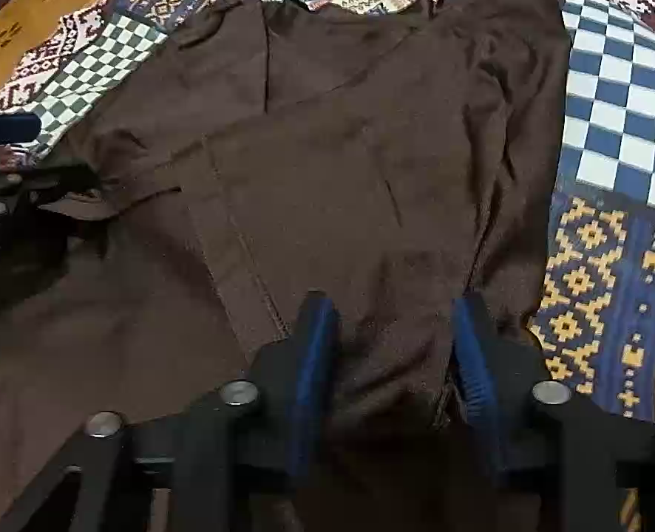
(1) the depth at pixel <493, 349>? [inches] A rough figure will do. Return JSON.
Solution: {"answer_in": 4}
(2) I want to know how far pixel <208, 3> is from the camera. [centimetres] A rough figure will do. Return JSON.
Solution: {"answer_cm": 41}
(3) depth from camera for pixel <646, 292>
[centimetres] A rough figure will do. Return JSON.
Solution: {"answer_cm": 13}
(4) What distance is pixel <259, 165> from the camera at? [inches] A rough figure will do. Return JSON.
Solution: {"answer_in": 6}
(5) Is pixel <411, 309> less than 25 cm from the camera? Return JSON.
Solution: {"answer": true}
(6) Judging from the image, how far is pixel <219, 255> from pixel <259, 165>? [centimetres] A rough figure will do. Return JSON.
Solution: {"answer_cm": 4}
